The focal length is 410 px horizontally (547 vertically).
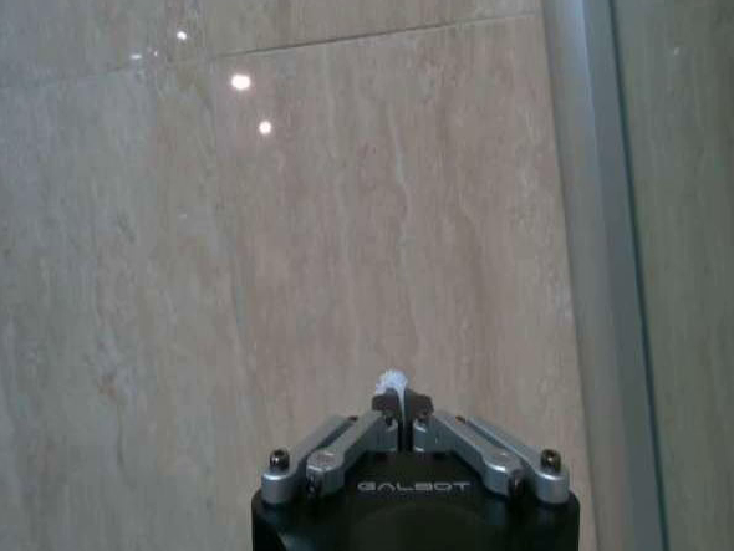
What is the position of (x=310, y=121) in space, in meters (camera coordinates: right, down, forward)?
(-0.043, -0.087, 0.300)

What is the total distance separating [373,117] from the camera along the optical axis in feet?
1.000

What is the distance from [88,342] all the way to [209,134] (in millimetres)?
141

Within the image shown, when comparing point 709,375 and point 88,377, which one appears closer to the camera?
point 88,377

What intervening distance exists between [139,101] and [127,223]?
0.066 metres

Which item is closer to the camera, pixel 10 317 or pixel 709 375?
pixel 10 317

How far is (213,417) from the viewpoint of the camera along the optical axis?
0.977 feet

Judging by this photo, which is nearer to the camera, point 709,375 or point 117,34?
point 117,34

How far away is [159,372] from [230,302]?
6.3cm

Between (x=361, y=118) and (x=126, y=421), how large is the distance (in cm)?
24.1

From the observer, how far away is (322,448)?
14.0cm

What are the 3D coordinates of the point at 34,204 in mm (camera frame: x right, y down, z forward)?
(-233, -37, 284)

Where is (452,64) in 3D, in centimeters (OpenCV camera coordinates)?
(6.7, -12.5, 31.0)

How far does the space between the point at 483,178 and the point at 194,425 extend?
0.262 meters

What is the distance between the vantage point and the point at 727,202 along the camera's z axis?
1.060ft

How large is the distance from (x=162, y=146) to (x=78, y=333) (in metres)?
0.117

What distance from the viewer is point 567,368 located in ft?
1.055

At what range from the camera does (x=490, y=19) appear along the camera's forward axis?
1.023 ft

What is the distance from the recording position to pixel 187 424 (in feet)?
0.971

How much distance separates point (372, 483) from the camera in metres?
0.131

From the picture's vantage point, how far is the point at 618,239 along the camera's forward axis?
0.289 meters
